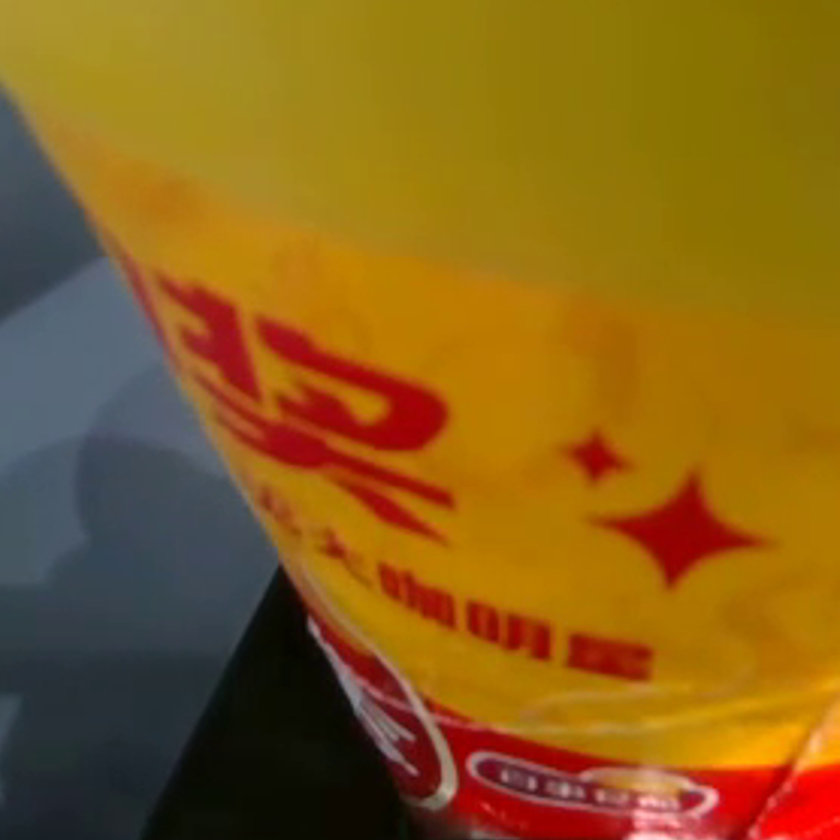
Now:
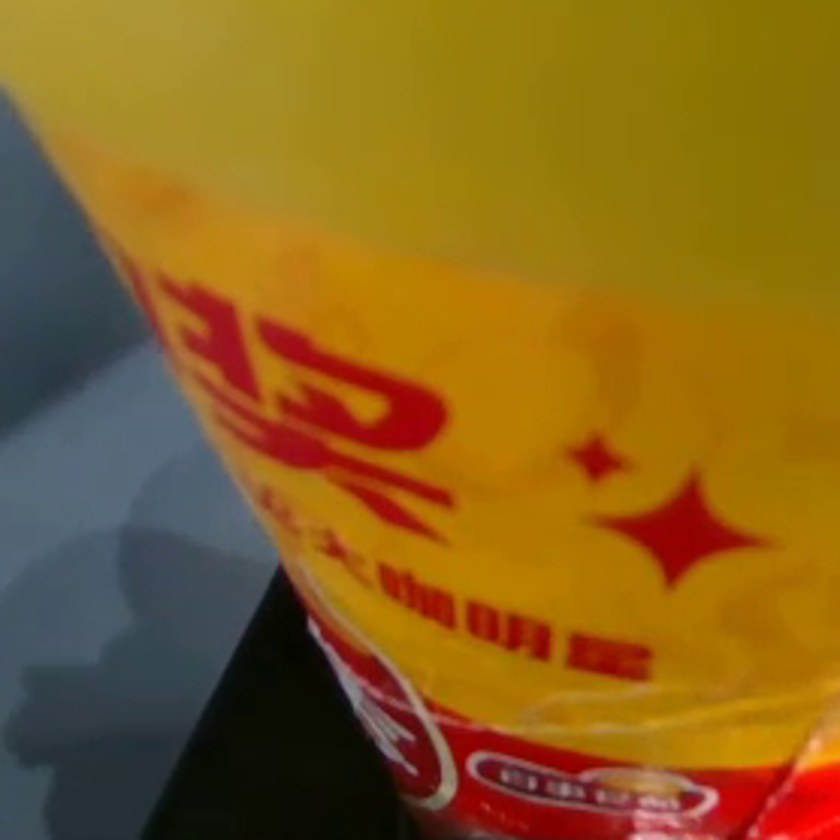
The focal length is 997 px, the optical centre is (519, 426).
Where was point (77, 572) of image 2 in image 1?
[28, 485]
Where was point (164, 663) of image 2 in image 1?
[123, 583]
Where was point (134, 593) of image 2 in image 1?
[90, 509]
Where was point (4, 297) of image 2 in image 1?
out of view
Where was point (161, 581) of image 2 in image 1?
[120, 497]
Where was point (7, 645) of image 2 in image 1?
out of view
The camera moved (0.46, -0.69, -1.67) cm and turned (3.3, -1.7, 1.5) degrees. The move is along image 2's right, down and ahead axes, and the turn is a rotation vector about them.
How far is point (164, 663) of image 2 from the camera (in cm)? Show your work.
Match in image 1: (123, 583)
Lens distortion: small
Without the rotation = (123, 583) rotated by (-3.3, 1.7, -1.5) degrees = (158, 650)
Parallax in y = 650 - 663 = -13 px
Pixels from centre = 650 - 426 = 224 px
Depth = (focal length × move down - pixels from centre × move ahead) / parallax = (997 × (-0.69) - 224 × (-1.67)) / (-13) = (-687.93 - (-374.08)) / (-13) = -313.85 / (-13) = 24.1 cm
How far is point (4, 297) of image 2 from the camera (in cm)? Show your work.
Match in image 1: out of view, so can't triangulate
Depth by eye ≈ 29.2 cm
